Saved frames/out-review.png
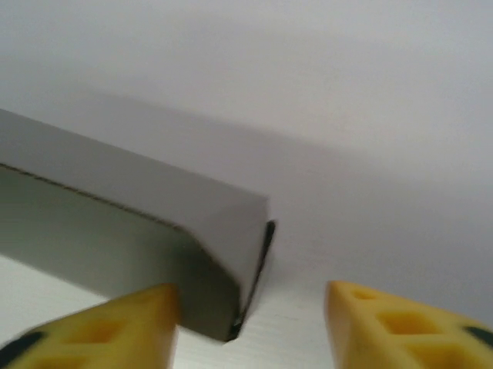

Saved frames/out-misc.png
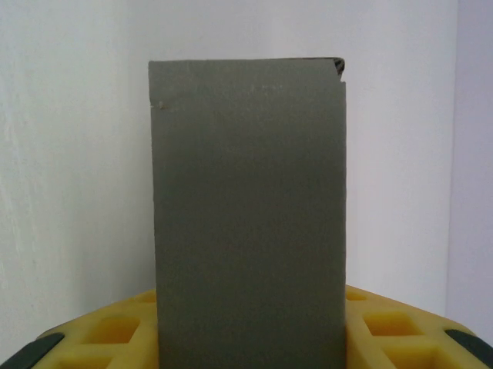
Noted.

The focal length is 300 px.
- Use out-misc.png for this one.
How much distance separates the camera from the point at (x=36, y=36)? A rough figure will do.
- About 108 mm.
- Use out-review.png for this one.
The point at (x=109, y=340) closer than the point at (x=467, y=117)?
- yep
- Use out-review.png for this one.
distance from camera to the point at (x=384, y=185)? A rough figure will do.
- I'd say 209 mm.
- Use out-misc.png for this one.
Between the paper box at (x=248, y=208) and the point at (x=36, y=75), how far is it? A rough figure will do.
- The distance is about 100 mm.
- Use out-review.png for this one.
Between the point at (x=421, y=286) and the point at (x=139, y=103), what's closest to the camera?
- Closer: the point at (x=421, y=286)
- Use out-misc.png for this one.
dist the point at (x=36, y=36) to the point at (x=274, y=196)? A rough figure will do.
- Roughly 109 mm.
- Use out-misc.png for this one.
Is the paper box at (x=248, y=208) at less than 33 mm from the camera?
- nope
